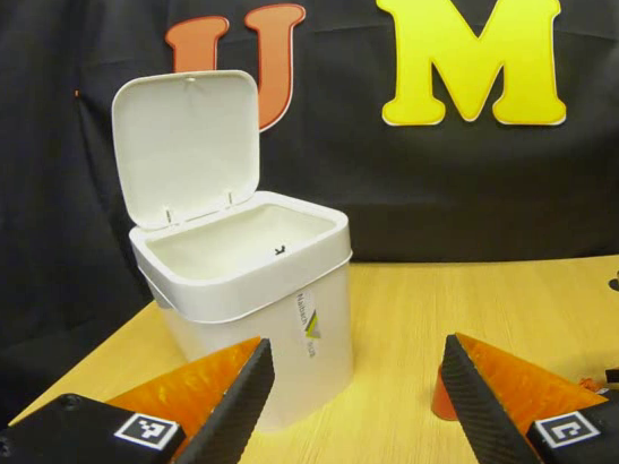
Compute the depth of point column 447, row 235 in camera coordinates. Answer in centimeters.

approximately 68.5 centimeters

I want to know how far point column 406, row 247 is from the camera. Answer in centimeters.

approximately 72.3 centimeters

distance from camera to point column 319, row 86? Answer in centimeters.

approximately 60.6 centimeters

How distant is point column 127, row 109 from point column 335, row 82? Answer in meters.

approximately 0.401 meters

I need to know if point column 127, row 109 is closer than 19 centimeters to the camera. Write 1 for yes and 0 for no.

0

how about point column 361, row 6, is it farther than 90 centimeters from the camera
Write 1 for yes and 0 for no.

0

